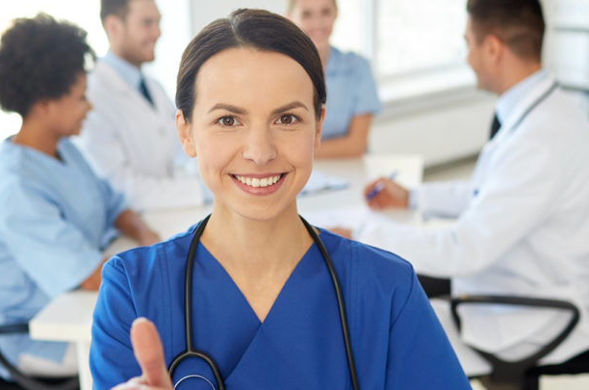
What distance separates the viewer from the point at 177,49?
176 inches

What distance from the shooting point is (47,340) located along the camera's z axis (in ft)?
6.85

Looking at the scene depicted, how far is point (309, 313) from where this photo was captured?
1221 mm

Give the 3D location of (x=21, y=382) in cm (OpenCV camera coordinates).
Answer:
(-65, 45, 206)

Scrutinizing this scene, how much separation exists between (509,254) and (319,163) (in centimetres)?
103

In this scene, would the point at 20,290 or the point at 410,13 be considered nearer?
the point at 20,290

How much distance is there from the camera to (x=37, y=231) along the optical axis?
201cm

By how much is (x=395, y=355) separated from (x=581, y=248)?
3.67ft

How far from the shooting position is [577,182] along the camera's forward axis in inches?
85.1

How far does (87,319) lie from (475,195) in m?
1.05

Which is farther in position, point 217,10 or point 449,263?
point 217,10

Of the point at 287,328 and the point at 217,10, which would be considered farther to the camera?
the point at 217,10

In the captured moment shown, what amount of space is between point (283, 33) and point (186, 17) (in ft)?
10.8

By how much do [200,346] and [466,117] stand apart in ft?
15.8

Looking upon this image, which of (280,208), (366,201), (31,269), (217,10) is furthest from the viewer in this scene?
(217,10)

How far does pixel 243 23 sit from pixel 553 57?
5571 mm

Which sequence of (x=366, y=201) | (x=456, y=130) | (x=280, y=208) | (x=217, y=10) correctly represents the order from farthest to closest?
(x=456, y=130) > (x=217, y=10) > (x=366, y=201) > (x=280, y=208)

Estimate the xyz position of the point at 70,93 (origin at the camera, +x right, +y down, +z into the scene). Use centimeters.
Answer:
(-55, -25, 217)

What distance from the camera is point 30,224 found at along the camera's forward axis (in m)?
2.01

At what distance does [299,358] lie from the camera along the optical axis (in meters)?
1.19

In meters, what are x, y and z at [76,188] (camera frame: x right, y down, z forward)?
(-0.56, -0.02, 2.24)

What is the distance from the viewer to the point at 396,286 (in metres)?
1.24

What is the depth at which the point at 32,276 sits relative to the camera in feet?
6.67
